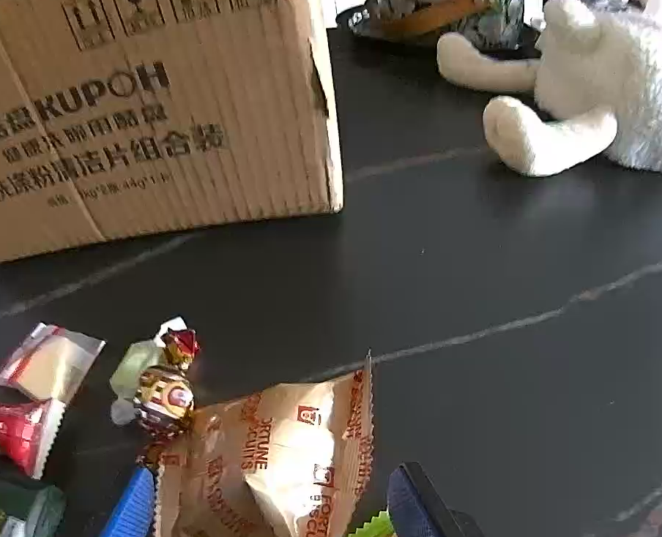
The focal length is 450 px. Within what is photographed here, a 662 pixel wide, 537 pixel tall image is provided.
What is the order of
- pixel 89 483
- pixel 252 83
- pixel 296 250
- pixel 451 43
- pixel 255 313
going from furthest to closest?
pixel 451 43, pixel 296 250, pixel 255 313, pixel 252 83, pixel 89 483

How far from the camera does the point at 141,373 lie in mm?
150

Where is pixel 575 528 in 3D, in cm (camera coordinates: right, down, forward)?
(8.7, 8.2, 11.8)

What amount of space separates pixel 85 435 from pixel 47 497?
0.105ft

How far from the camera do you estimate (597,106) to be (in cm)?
23.6

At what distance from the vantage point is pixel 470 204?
23.0cm

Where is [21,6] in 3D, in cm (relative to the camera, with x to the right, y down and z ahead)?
(-11.6, -11.5, 12.8)

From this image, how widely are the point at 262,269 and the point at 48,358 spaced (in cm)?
10.8

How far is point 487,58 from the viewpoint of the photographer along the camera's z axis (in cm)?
31.5

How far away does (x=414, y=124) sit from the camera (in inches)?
11.48

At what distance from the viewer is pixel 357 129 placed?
29.2 centimetres

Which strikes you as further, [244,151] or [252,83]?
[244,151]

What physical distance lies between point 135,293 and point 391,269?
0.12m

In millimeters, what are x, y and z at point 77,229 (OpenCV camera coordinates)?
(-136, -26, 218)

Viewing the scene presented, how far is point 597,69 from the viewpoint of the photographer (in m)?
0.23

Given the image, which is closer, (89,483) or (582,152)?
(89,483)

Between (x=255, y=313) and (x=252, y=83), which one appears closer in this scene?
(x=252, y=83)

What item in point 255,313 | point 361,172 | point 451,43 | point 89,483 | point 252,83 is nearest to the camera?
point 89,483

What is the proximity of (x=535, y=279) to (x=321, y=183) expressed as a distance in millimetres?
107

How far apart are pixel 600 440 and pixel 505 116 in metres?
0.17

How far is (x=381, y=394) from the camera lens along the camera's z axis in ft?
0.53

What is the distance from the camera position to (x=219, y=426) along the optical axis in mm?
124

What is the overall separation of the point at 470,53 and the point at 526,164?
0.14 metres
